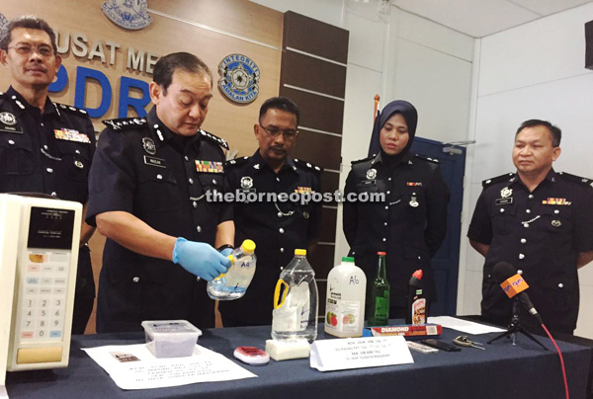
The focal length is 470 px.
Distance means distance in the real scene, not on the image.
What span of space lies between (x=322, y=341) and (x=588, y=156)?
3473 mm

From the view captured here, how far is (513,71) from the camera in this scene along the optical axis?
14.3 feet

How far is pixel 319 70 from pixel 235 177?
1714mm

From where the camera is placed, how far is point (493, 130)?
448cm

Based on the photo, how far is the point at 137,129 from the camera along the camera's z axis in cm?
162

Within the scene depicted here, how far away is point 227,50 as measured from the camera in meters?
3.33

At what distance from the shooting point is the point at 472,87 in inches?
186

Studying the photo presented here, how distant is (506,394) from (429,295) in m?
1.03

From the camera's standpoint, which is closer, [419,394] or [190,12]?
[419,394]

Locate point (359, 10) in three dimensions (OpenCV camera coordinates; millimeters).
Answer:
(539, -1626, 3996)

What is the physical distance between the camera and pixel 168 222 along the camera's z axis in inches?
64.2

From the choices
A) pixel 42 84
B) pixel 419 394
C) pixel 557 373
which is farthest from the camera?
pixel 42 84

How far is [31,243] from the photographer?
0.90 meters

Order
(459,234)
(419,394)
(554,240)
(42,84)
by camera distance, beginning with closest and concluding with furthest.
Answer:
(419,394) → (42,84) → (554,240) → (459,234)

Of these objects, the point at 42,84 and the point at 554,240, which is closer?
the point at 42,84

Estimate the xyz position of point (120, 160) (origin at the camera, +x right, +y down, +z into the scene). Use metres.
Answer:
(-0.58, -0.13, 1.52)

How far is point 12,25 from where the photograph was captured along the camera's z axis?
1.95 metres

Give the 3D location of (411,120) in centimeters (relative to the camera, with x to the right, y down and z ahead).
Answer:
(63, -43, 256)

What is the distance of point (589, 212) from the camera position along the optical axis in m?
2.58

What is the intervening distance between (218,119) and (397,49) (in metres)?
1.92

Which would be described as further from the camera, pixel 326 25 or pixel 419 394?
pixel 326 25

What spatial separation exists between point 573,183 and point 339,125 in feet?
5.83

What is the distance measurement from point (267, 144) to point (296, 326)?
121cm
